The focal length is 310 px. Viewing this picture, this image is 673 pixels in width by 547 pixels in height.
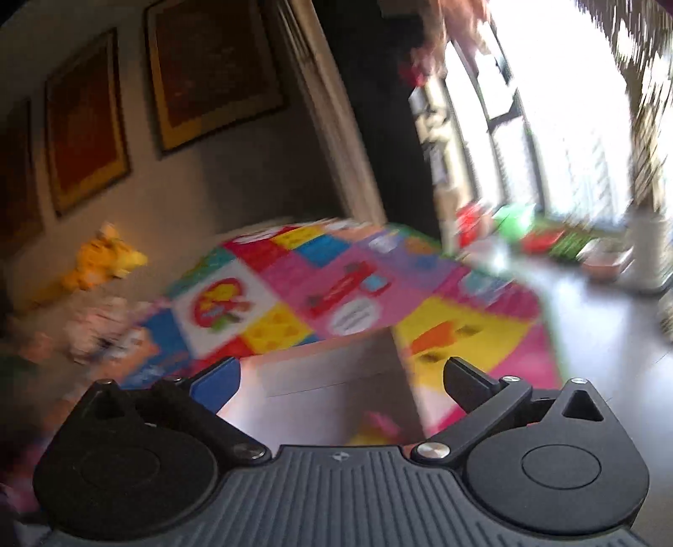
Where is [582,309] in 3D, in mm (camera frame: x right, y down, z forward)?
(1211, 128, 1226)

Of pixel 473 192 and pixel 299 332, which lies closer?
pixel 299 332

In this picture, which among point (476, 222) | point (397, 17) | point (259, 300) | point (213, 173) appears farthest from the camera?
point (476, 222)

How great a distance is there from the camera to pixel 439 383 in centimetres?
33.1

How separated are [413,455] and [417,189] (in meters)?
1.22

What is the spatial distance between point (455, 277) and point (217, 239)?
109.6 centimetres

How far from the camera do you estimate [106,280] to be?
1292 mm

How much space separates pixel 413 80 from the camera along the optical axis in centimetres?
222.4

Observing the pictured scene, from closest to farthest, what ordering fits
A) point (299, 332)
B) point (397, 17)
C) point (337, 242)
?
point (299, 332)
point (337, 242)
point (397, 17)

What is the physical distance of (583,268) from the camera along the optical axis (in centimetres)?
158.7

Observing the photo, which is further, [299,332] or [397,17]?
[397,17]

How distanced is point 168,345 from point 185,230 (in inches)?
42.12

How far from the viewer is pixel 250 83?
1.26 metres

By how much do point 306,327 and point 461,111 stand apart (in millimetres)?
3413

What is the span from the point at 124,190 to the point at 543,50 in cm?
293.4

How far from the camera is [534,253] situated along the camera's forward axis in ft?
6.87

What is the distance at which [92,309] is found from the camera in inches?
42.16

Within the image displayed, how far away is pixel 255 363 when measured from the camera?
37.5 cm

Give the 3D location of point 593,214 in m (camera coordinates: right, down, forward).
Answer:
(1.955, -0.536, 1.804)

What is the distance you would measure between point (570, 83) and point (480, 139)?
57.75 inches

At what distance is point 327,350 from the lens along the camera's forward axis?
369mm

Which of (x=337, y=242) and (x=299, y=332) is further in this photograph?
(x=337, y=242)

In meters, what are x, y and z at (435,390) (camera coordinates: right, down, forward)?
(0.104, 0.118, 0.321)
